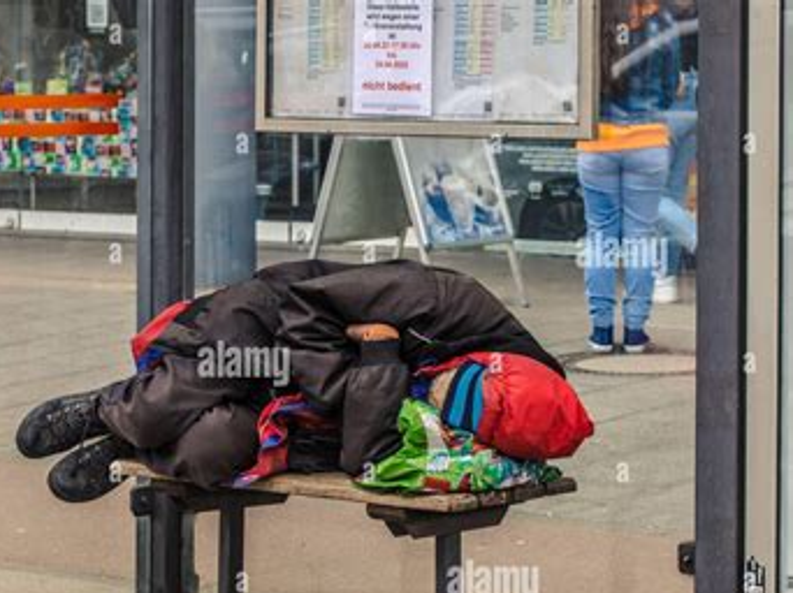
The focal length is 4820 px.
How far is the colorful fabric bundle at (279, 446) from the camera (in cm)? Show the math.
Endpoints: (232, 486), (335, 426)
Actual size ≈ 31.0 cm
Size in the image = √((335 − 232)² + (486 − 426)²) = 119 px
Distance = focal length × actual size / size in the image = 4820 × 31.0 / 119 = 1255.6 cm
